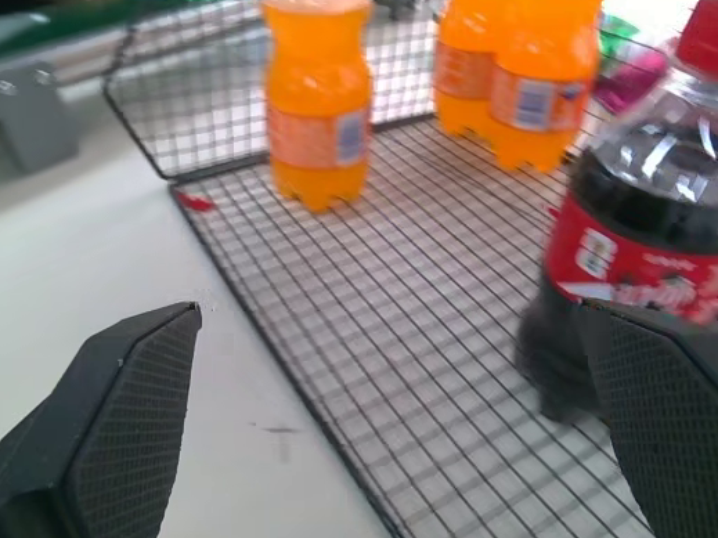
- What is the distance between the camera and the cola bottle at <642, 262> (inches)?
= 6.7
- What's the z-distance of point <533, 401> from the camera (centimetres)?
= 23.9
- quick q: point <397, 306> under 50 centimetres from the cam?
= yes
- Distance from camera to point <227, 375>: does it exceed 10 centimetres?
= yes
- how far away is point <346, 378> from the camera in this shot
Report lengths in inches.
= 9.6
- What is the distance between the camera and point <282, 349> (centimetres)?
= 25.6
